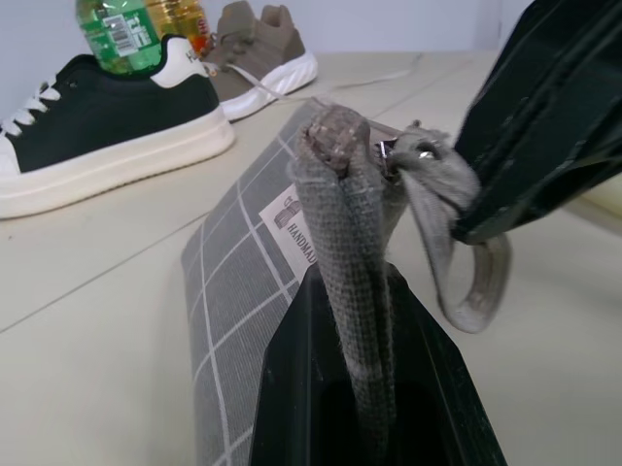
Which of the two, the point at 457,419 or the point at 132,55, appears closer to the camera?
the point at 457,419

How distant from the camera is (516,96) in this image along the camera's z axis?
0.065 m

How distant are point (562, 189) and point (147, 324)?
18.4 cm

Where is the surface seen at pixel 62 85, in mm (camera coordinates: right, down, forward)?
(-210, -127, 326)

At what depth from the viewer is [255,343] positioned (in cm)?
12.0

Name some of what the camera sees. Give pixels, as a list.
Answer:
- pull cord (458,263)

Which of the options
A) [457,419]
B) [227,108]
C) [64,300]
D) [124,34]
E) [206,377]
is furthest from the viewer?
[227,108]

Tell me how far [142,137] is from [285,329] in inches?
12.87

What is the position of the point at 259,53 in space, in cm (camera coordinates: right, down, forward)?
(-6.3, -23.1, 49.0)

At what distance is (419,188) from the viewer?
0.067 m

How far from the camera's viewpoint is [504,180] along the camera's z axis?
0.207ft

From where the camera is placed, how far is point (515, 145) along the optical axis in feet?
0.207

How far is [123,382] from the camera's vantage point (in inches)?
6.33

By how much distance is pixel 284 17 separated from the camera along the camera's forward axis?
20.74 inches

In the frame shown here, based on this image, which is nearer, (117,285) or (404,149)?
(404,149)

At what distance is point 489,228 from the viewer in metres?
0.065

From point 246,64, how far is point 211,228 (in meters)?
0.355

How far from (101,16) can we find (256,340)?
33.3 centimetres
